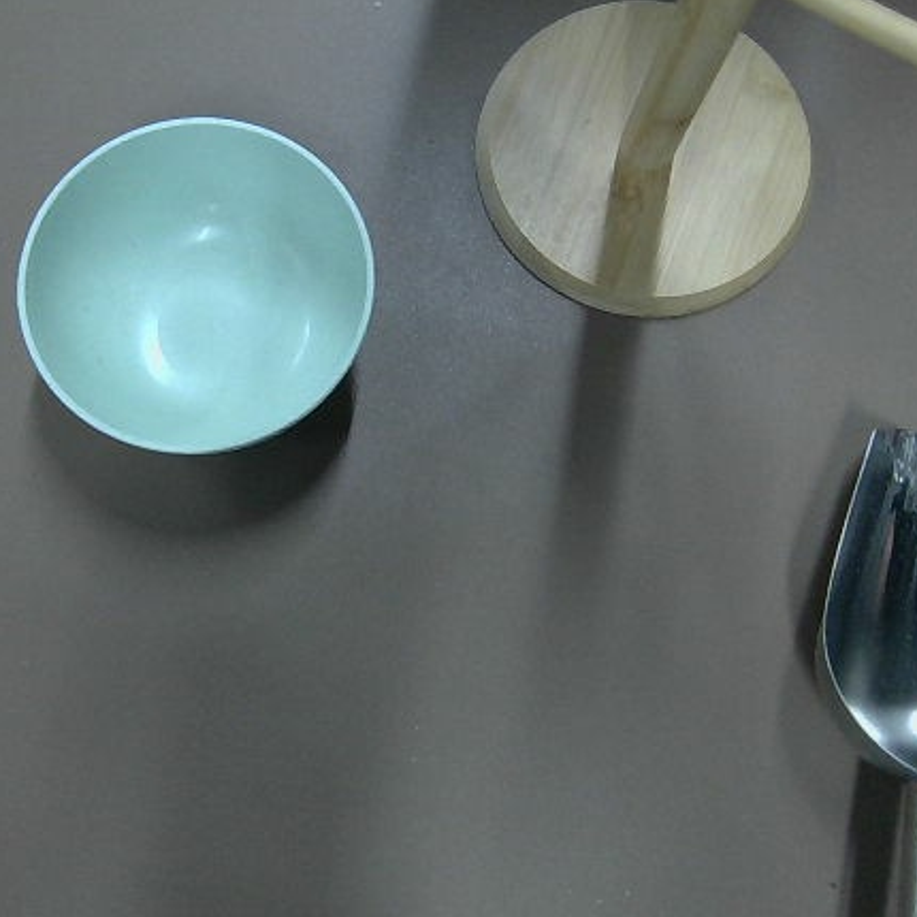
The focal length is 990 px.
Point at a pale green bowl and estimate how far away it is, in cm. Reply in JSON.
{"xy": [195, 282], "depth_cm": 42.1}
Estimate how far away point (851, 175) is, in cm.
44.5
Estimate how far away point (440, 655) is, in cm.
39.7
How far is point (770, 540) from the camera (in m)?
0.409
